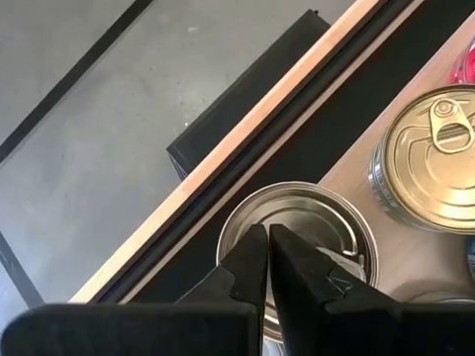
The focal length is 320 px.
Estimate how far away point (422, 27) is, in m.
0.286
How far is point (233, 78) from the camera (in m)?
1.223
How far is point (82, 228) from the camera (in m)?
1.275
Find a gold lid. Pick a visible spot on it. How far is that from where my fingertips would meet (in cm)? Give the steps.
Where the fingertips would meet: pixel (268, 237), depth: about 11.0 cm
Gold lid: pixel (469, 142), depth: about 17.5 cm
Ahead = object depth - fingertip depth = 17.5 - 11.0 = 6.5 cm
Right of the fingertips: about 11.7 cm
Down from the fingertips: about -4.0 cm
Total distance = sqrt(ahead^2 + right^2 + down^2) = sqrt(6.5^2 + 11.7^2 + (-4.0)^2) = 14.0 cm
